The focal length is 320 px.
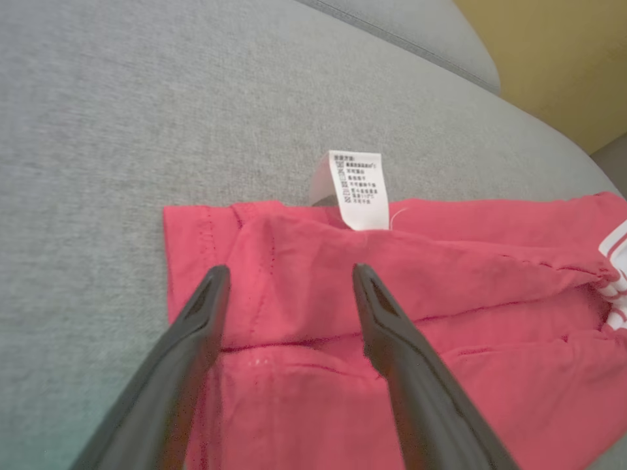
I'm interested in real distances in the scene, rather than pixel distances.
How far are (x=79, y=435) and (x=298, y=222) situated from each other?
0.306ft

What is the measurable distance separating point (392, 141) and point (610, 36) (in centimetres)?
67.5

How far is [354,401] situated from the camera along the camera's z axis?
10.7cm

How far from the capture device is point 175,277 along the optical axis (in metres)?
0.11

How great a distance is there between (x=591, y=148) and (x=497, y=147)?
720mm

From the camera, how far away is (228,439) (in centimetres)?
8.6

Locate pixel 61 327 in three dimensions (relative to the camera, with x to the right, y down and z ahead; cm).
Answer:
(-7.7, 2.8, 9.0)

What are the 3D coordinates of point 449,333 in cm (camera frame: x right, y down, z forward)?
(6.7, 4.9, 15.9)

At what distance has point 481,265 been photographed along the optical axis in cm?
16.7

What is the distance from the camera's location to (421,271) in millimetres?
146

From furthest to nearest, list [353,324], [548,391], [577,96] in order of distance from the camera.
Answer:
[577,96], [548,391], [353,324]

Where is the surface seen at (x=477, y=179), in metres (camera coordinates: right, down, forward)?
(0.123, -0.041, 0.249)

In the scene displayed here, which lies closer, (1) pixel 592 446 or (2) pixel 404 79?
(1) pixel 592 446

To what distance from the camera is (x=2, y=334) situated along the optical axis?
0.08 metres

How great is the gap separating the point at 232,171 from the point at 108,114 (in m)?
0.06

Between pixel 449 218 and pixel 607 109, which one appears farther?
pixel 607 109

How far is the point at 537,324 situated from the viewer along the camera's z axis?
0.637 ft

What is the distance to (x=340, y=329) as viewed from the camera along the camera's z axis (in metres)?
0.12

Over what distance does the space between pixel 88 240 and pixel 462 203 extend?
19.6 centimetres

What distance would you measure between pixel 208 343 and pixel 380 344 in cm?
4.4

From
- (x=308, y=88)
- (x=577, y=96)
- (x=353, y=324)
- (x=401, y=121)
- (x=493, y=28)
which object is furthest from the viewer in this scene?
(x=493, y=28)

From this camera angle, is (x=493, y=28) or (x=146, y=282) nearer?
(x=146, y=282)

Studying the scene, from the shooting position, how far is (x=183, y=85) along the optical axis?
0.16m
